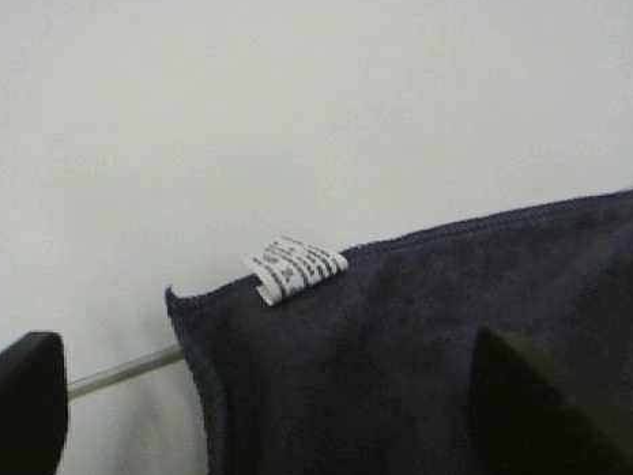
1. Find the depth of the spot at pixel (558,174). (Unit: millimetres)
Estimated at 241 millimetres.
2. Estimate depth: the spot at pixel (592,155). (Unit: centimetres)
It's roughly 24.6 centimetres from the lens.
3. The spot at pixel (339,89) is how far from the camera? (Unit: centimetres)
It's about 26.5 centimetres away.
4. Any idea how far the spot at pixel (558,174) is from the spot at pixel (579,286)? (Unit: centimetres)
Looks like 4.8 centimetres.
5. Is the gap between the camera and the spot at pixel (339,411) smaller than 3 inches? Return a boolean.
false
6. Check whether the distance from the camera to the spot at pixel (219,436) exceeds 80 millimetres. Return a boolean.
true
